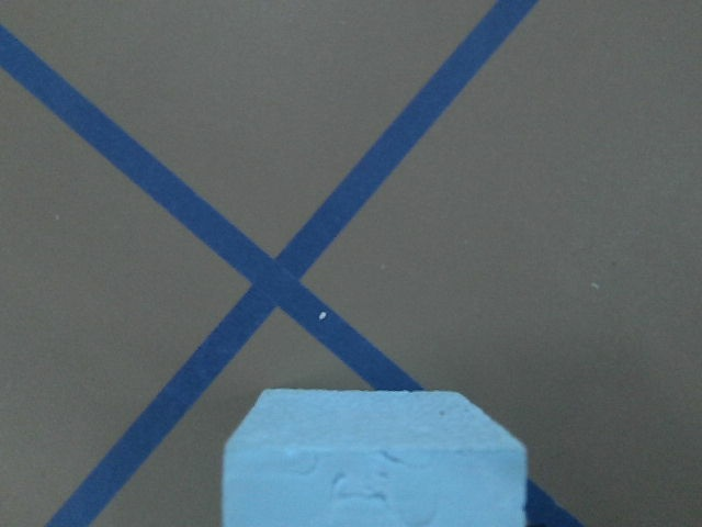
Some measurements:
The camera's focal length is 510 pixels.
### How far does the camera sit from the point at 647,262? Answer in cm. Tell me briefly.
The point at 647,262 has a depth from the camera of 16.1 centimetres.

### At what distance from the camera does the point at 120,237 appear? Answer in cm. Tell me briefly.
Along the camera's viewing axis, the point at 120,237 is 15.4 centimetres out.

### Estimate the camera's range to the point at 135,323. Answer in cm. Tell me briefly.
Measured from the camera, the point at 135,323 is 15.3 centimetres away.

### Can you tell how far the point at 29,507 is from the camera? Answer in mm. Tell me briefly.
The point at 29,507 sits 149 millimetres from the camera.

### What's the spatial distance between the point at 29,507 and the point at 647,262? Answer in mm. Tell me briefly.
The point at 647,262 lies at a distance from the point at 29,507 of about 203 millimetres.

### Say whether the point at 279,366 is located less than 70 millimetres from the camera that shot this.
No

